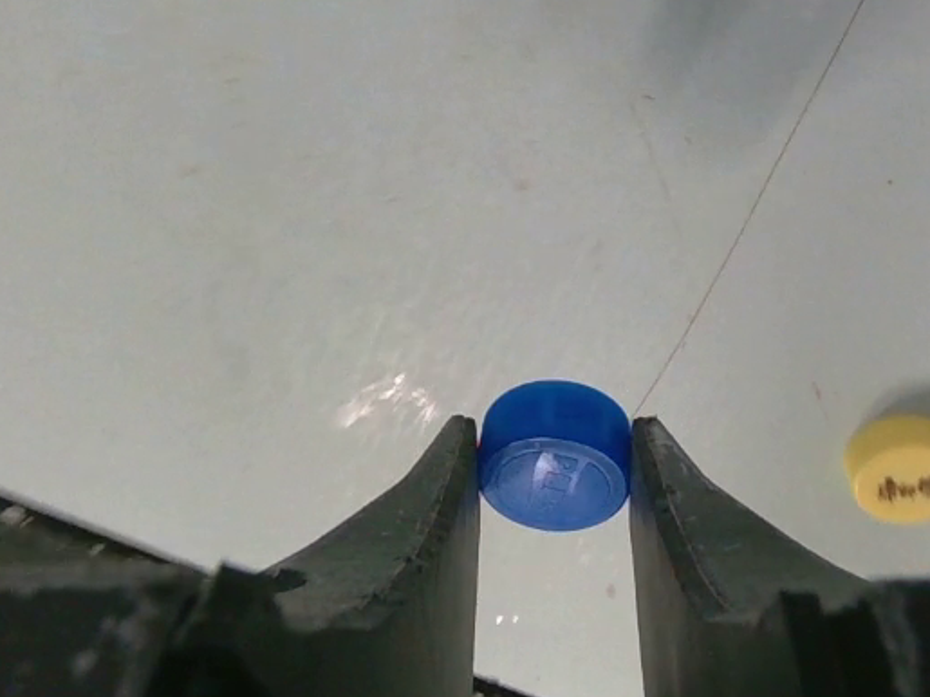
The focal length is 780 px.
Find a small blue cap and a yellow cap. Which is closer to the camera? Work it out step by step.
Small blue cap: pixel (557, 425), depth: about 13.4 cm
Yellow cap: pixel (902, 461), depth: about 20.5 cm
Depths: 13.4 < 20.5
Answer: small blue cap
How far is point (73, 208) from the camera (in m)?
0.211
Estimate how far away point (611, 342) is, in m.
0.211
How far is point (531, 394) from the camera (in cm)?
13.9
